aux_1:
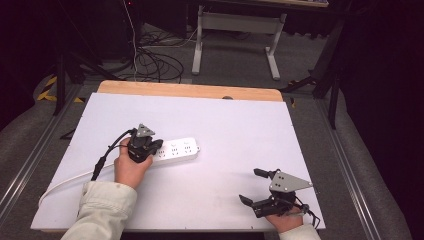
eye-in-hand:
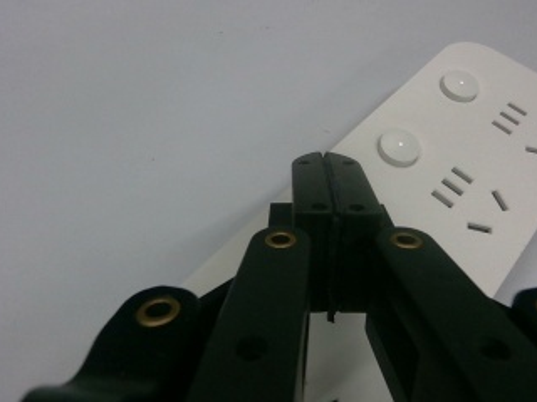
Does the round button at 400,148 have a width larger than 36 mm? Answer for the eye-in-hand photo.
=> nope
